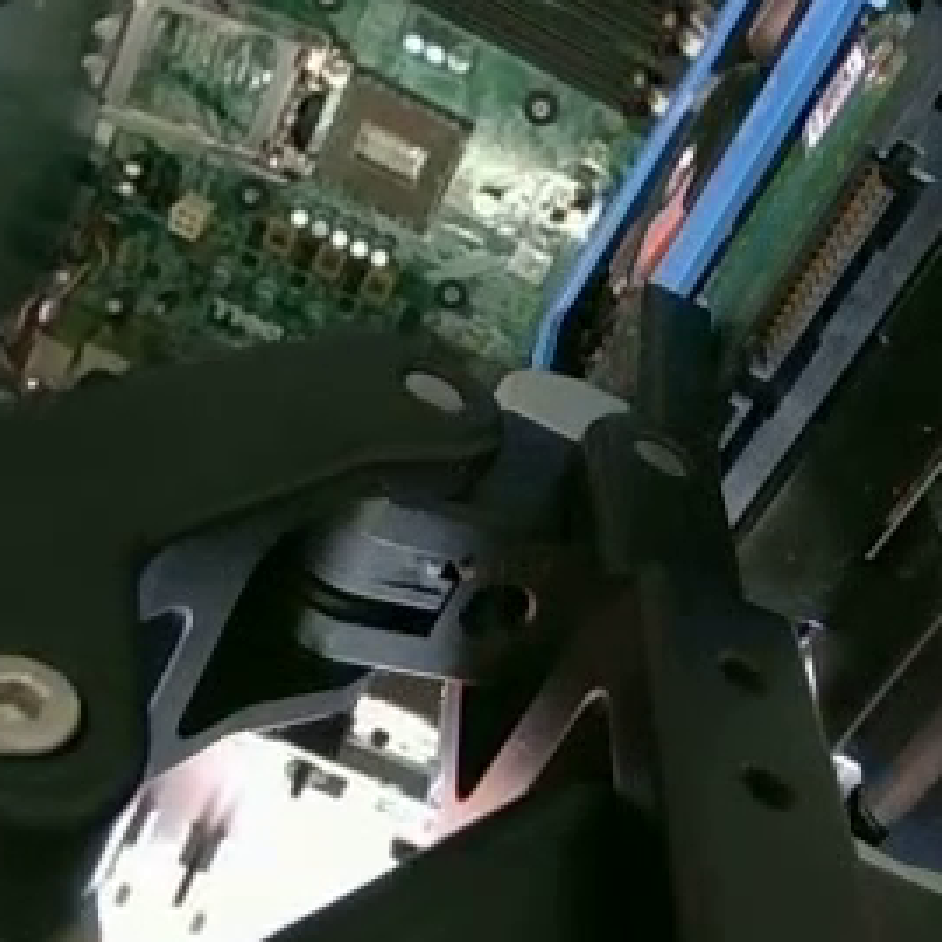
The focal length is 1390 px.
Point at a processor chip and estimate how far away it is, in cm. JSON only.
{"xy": [393, 148], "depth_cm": 46.1}
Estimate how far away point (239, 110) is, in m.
0.455
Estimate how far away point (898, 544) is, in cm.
14.2
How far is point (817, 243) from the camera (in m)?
0.134
